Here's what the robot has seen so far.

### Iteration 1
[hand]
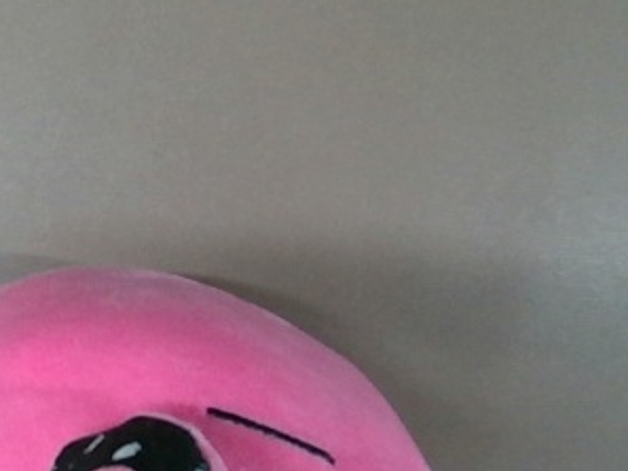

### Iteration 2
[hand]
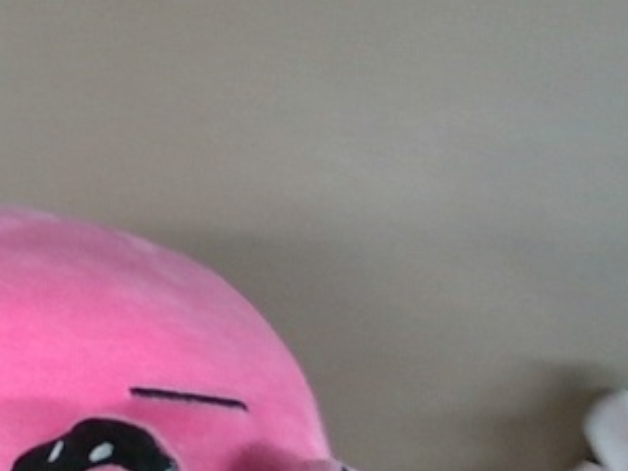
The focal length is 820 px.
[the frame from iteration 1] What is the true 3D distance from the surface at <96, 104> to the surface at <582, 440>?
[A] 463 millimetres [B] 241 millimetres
[B]

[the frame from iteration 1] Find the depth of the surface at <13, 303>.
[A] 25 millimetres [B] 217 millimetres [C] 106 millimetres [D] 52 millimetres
[B]

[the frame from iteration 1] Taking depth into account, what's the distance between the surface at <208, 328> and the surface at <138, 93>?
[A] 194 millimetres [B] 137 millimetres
[B]

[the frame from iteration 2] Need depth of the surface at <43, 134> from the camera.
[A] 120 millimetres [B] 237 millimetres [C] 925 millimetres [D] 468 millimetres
[D]

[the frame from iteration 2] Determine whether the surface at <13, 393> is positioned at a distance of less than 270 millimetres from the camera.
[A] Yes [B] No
[A]

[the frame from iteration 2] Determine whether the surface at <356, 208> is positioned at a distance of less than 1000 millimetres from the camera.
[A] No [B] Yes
[B]

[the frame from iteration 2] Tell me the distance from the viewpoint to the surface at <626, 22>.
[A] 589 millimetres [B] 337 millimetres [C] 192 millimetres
[A]

